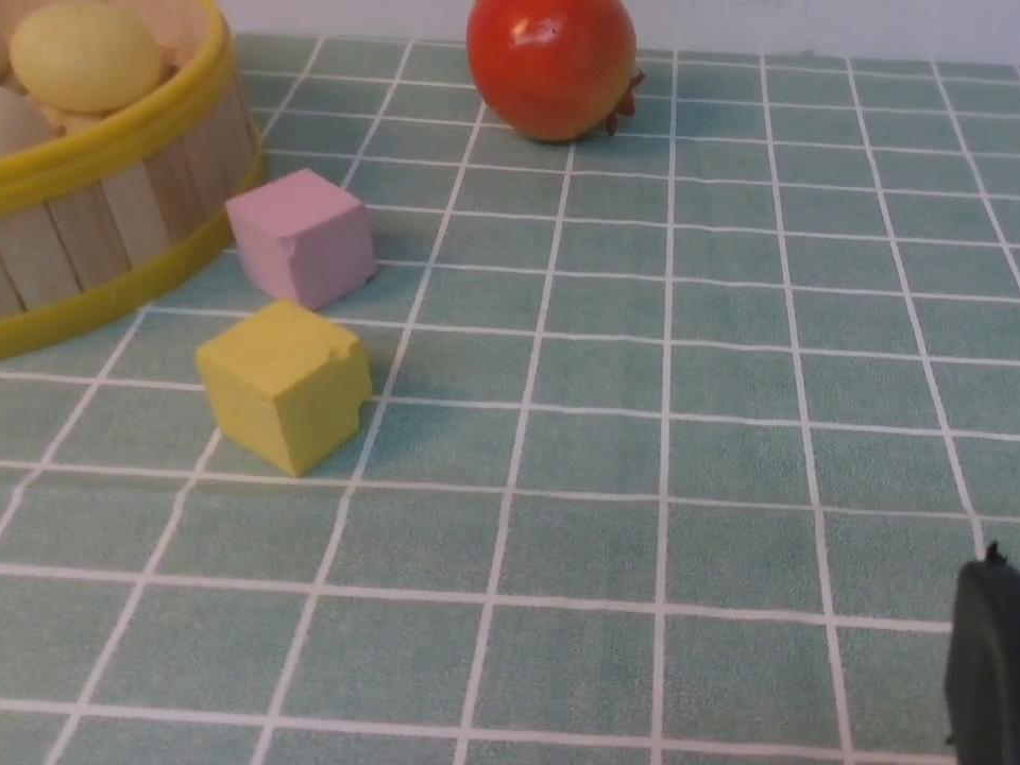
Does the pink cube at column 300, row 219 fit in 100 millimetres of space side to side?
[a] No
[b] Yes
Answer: b
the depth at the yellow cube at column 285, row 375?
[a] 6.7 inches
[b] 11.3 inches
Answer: b
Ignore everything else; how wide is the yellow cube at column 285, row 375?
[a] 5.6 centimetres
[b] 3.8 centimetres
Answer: a
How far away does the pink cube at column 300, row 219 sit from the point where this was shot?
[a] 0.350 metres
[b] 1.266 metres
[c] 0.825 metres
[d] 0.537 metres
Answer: a
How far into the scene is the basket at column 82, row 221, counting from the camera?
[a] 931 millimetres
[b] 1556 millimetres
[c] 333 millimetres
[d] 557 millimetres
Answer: c
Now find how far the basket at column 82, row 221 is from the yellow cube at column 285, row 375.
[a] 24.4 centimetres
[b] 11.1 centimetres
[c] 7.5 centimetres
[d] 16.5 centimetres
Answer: b
